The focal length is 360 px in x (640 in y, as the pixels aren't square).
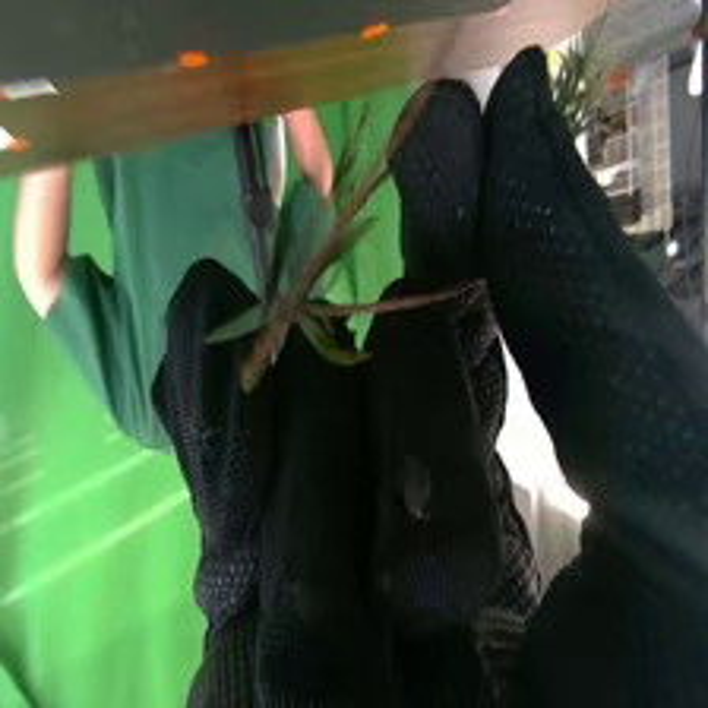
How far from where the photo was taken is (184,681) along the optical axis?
1.362 meters

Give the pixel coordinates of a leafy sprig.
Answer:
(295,298)
